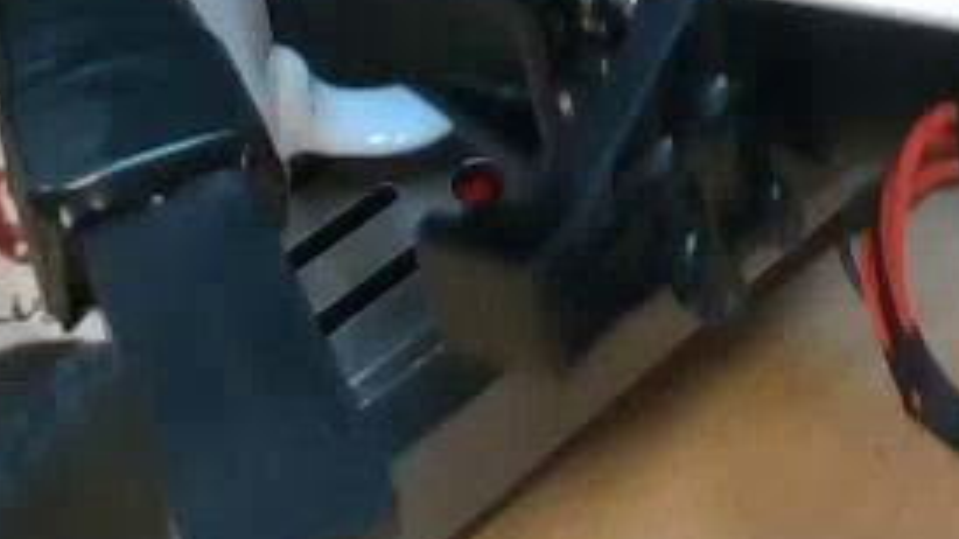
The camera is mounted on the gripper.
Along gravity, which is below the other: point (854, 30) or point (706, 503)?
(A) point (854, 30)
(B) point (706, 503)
B

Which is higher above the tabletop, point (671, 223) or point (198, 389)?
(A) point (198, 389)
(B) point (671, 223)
A

